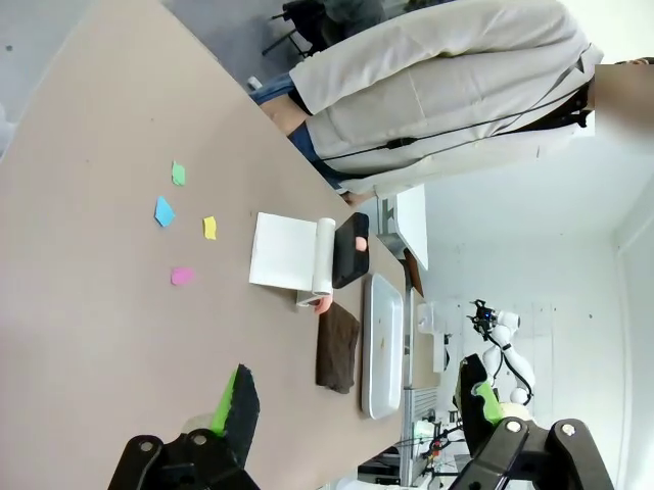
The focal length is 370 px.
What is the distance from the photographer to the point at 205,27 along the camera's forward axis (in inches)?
64.19

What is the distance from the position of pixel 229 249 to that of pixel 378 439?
725 mm

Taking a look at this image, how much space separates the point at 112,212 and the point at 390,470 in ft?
7.375

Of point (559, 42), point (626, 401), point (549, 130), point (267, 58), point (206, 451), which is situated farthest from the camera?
point (626, 401)

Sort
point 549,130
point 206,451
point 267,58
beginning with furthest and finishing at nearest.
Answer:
point 267,58
point 549,130
point 206,451

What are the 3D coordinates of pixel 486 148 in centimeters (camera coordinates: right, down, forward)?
(34.3, -21.9, 72.6)

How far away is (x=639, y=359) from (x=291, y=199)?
3477 millimetres

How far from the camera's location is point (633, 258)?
100.31 inches

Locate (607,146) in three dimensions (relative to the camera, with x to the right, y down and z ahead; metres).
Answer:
(1.992, -0.740, 2.025)

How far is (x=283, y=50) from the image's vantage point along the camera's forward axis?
2416 mm

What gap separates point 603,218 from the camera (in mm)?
2801

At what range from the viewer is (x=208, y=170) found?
41.9 cm

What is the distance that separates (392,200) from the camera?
1.322m

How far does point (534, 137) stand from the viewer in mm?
676

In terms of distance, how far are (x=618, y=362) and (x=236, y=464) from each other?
3.883 m

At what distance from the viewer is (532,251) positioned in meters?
3.410

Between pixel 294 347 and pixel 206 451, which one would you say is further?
pixel 294 347

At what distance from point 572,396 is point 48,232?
12.626 ft

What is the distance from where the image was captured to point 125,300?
0.299 meters

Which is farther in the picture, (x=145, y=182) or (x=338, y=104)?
(x=338, y=104)

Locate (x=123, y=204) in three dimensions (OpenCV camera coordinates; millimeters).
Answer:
(-188, -42, 305)

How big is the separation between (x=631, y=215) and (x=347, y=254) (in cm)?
342.3

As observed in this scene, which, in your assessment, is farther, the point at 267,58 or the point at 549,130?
the point at 267,58
